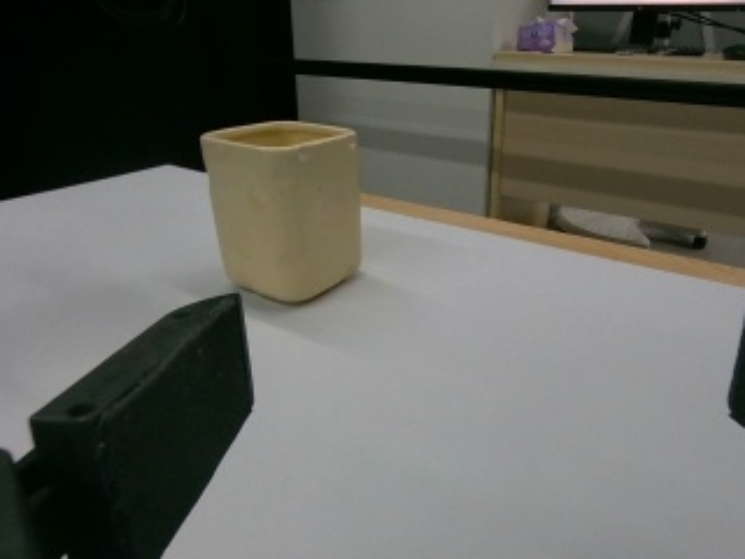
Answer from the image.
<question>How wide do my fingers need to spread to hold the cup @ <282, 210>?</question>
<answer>0.098 m</answer>
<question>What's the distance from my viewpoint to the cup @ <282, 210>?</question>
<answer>0.312 m</answer>
